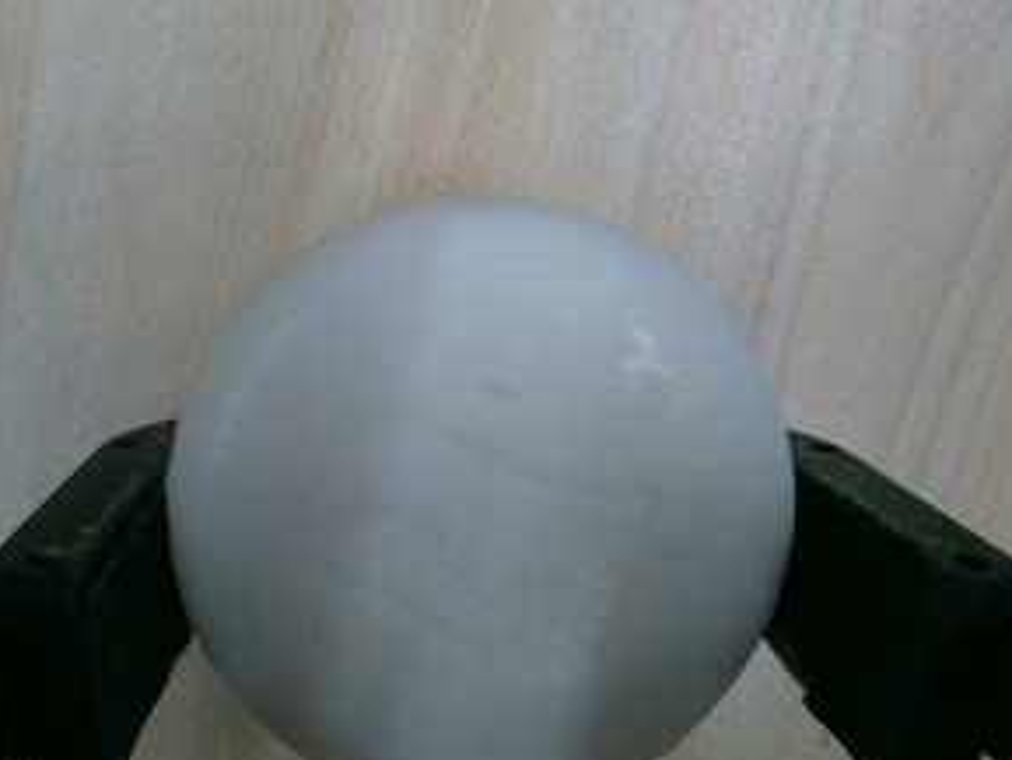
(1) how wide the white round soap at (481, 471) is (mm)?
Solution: Roughly 60 millimetres.
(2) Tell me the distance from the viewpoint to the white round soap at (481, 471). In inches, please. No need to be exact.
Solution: 3 inches from the camera.
